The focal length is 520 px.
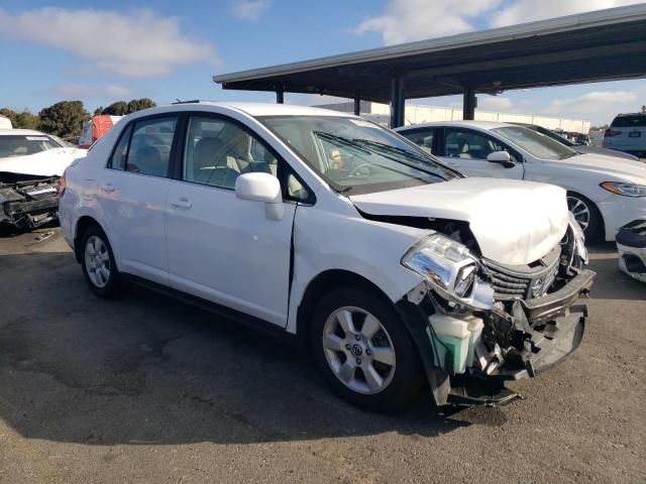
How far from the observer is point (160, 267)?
4.12 metres

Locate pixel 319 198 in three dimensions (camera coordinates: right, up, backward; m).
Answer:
(-0.02, 0.26, -3.06)

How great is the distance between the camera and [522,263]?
2.90 meters

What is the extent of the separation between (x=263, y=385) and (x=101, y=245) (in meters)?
2.47

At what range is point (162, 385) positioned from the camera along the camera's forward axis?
10.9ft

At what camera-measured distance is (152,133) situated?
14.4ft

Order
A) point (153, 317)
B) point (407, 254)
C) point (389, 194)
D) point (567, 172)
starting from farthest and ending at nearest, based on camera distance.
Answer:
point (567, 172) → point (153, 317) → point (389, 194) → point (407, 254)

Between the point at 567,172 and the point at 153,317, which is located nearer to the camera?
the point at 153,317

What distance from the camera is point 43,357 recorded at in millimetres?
3791

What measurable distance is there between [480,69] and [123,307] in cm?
1605

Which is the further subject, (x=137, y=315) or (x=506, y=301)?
(x=137, y=315)

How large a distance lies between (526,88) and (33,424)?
23.6 meters

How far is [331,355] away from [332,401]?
0.94 feet

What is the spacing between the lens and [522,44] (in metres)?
13.6

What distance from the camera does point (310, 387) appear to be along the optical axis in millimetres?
3250

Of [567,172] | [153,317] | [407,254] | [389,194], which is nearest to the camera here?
[407,254]

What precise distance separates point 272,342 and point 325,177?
1.48 metres

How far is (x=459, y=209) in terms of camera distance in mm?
2723

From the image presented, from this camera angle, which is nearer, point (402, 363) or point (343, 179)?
point (402, 363)

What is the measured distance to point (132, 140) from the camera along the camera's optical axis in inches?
181

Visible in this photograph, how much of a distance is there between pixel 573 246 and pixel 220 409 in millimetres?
2539

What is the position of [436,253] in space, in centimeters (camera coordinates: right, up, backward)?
(57, -6, -257)

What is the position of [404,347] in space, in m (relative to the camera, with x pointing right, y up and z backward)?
(0.42, -0.54, -2.65)
